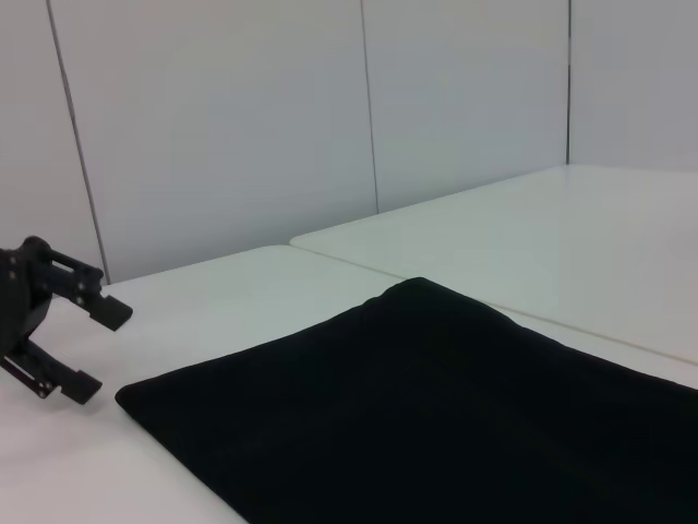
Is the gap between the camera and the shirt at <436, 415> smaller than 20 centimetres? no
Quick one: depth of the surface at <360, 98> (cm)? Around 92.1 centimetres.
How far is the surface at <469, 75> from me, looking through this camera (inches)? The camera is 39.9 inches from the surface at <469, 75>.
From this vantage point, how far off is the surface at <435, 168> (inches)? I'd estimate 40.3 inches.
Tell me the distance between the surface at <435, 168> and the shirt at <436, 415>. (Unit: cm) 67.8 centimetres or so.
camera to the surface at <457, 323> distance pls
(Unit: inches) Looks like 20.6 inches.
